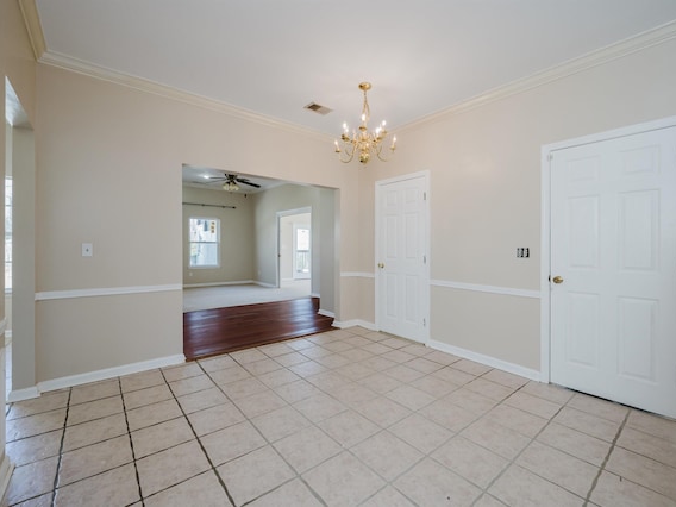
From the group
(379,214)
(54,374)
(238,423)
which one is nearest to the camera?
(238,423)

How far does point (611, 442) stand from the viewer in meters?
2.06

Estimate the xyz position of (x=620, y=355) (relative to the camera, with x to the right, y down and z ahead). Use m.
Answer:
(2.33, 0.84, 2.54)

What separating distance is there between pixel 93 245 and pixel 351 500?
9.95ft

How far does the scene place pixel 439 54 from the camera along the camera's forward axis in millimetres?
2653

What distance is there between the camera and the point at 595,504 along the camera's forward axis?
156 cm

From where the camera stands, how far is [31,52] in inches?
96.4

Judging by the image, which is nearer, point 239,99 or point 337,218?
point 239,99

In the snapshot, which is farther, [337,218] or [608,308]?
[337,218]

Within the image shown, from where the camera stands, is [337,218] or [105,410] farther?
[337,218]

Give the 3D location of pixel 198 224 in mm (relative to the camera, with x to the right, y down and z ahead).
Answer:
(-4165, -867, 9218)

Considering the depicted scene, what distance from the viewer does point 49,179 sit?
2.71 metres

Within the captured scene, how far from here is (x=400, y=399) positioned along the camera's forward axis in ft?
8.61

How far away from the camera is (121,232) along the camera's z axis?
3.05 metres

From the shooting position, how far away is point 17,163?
8.36 feet

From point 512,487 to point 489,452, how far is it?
279mm

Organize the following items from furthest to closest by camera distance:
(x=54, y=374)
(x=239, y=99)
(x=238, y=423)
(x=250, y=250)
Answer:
(x=250, y=250)
(x=239, y=99)
(x=54, y=374)
(x=238, y=423)

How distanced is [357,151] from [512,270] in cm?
284

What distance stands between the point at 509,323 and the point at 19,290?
4480 mm

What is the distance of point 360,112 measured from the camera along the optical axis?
3.80 metres

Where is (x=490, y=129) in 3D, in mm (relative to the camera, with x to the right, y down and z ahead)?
(1647, -1340, 3326)

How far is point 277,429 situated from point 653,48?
159 inches

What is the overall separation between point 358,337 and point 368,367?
106cm
